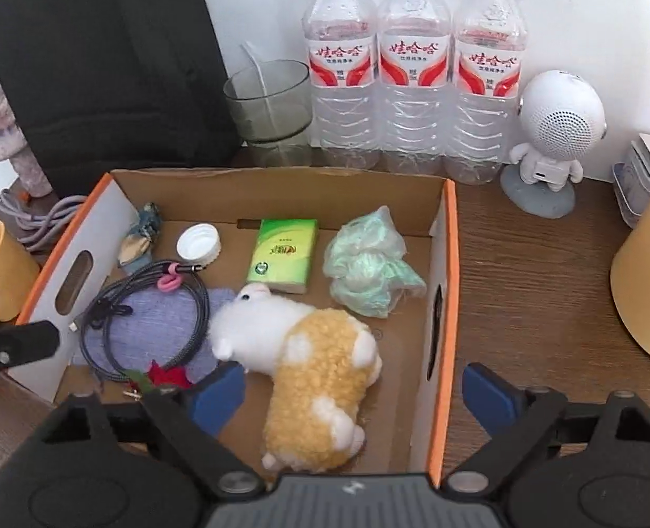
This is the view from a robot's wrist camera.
In terms of distance to the camera, which is greater: the surface at (543, 523) or the surface at (302, 187)?
1) the surface at (302, 187)
2) the surface at (543, 523)
1) the surface at (302, 187)
depth from camera for the surface at (159, 339)
1) 6.3 centimetres
2) 29.8 centimetres
3) 13.7 centimetres
2) 29.8 centimetres
What's the depth of the surface at (422, 177) in this frame?
1) 28.4 centimetres
2) 19.0 centimetres
3) 12.7 centimetres
4) 42.4 centimetres
1) 28.4 centimetres
Find the depth of the surface at (643, 168).
1) 2.7 centimetres
2) 5.9 centimetres
3) 12.9 centimetres
4) 28.3 centimetres
4) 28.3 centimetres
Let me know whether the surface at (584, 248) is farther from the camera than 20 centimetres.
1) No
2) Yes
2) Yes
distance camera the surface at (72, 131)
1) 16.7 centimetres
2) 155.6 centimetres
3) 74.0 centimetres
4) 35.2 centimetres
4) 35.2 centimetres
